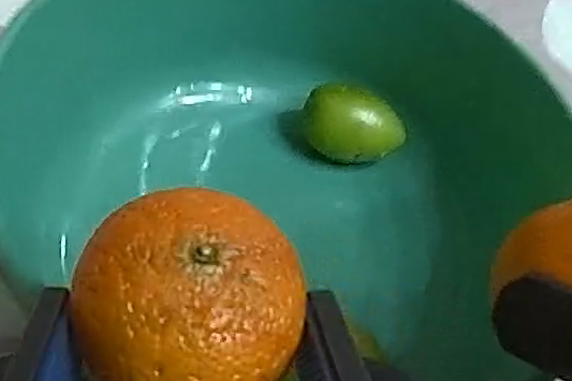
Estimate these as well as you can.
Q1. Turn the image upside down: which of the green fruit at [351, 123] or the orange at [190, 301] would now appear higher?
A1. the orange

Q2. In a left-right flipped copy of this picture, which side would the green fruit at [351, 123] be on relative to the orange at [190, 301], right or left?
A2. left

Q3. Which side of the green fruit at [351, 123], right or left, should a spoon go if it must sit between the green fruit at [351, 123] and the orange at [190, 301] in the picture?
A3. left

Q4. If this photo were mirrored left to right, would the part of the green bowl at [24, 129] end up on the right half?
A4. yes

